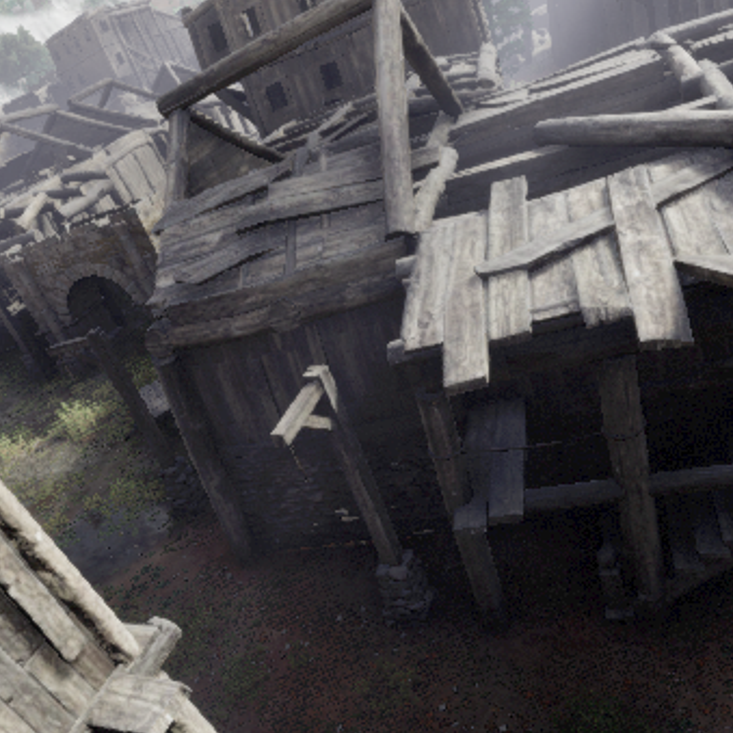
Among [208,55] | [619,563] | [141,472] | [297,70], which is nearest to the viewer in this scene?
[619,563]

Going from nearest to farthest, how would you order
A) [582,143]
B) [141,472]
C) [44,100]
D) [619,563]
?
1. [619,563]
2. [582,143]
3. [141,472]
4. [44,100]

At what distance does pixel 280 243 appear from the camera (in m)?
11.5

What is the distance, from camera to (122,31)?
69.1 m

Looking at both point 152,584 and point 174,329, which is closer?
point 174,329

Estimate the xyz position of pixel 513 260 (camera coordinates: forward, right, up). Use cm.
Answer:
(865, 177, 125)

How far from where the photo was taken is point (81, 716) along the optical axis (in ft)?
16.3

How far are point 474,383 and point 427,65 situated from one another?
974 centimetres

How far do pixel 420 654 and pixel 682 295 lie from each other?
671 centimetres

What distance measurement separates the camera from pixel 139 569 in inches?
587

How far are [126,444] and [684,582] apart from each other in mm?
15919

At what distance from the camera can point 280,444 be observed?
337 inches

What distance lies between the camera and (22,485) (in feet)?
65.0

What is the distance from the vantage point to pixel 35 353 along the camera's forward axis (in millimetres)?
26886

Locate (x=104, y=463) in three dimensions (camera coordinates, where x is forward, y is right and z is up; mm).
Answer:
(19719, -7650, -2881)

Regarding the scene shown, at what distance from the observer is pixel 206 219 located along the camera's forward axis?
12.6 m

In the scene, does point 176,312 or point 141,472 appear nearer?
point 176,312

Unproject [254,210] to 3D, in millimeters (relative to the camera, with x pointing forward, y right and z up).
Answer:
(11817, -1906, 2555)

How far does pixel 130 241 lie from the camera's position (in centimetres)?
2358

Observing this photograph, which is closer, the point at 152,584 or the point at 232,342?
the point at 232,342

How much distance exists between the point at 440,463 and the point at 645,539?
9.44 ft

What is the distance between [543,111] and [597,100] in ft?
3.49

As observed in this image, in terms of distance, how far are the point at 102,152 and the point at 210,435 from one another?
28.3 meters
